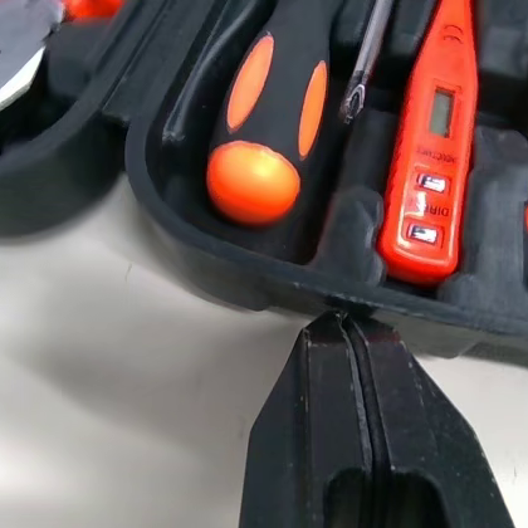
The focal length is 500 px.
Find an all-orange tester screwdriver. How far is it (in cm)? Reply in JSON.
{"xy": [419, 239], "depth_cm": 10.4}
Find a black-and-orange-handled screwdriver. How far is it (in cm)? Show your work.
Pixel: (270, 118)
Edges: (227, 94), (320, 123)
Apparent size = √((320 - 227)² + (123 - 94)²) = 97 px
True size ≈ 2.2 cm
Depth = focal length · true size / apparent size = 500 · 2.2 / 97 = 11.3 cm
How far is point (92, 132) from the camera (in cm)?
11.0
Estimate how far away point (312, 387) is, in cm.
6.9
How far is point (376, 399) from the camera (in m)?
0.067
